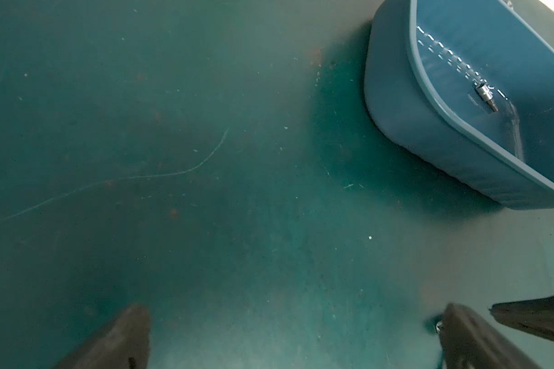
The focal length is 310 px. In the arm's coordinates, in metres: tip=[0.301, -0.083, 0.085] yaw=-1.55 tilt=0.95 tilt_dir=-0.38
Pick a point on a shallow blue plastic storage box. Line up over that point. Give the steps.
Shallow blue plastic storage box: pixel (452, 41)
Going straight down, the gripper lands at: (228, 308)
Error right in the image ≈ 0.208 m
Error up in the image ≈ 0.226 m
Image right, in the arm's axes = (cos(yaw), sin(yaw)) = (cos(-1.55), sin(-1.55)) = (0.021, -1.000)
Image up, in the arm's axes = (-sin(yaw), cos(yaw)) = (1.000, 0.021)
Move = error right × image right + error up × image up = 0.208 × (0.021, -1.000) + 0.226 × (1.000, 0.021) = (0.230, -0.203) m
Target = tip + move = (0.301, -0.083) + (0.230, -0.203) = (0.531, -0.286) m
Length of the move = √(0.230² + (-0.203)²) = 0.307 m
Lined up already (within 0.02 m)? 0.307 ≥ 0.02, so no
